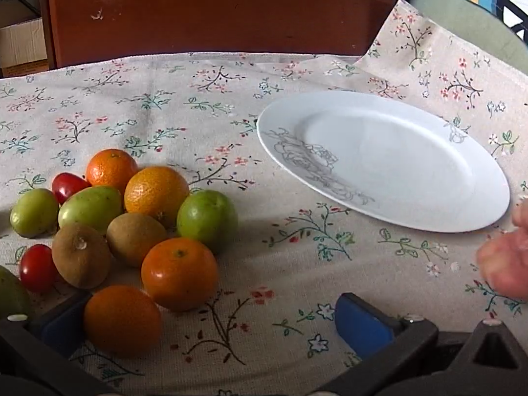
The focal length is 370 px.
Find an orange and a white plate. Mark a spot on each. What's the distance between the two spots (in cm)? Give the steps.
Orange: pixel (178, 269), depth ≈ 14.5 cm
White plate: pixel (390, 161), depth ≈ 25.0 cm
Gap in the image plane ≈ 15.9 cm
Depth gap = 25.0 − 14.5 = 10.5 cm
Total distance = √(gap in the image plane² + depth gap²) = √(15.9² + 10.5²) = 19.1 cm
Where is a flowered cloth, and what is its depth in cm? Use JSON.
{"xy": [265, 335], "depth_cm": 14.5}
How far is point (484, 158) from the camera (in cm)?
24.4
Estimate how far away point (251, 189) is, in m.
0.226
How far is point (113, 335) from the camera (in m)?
0.121
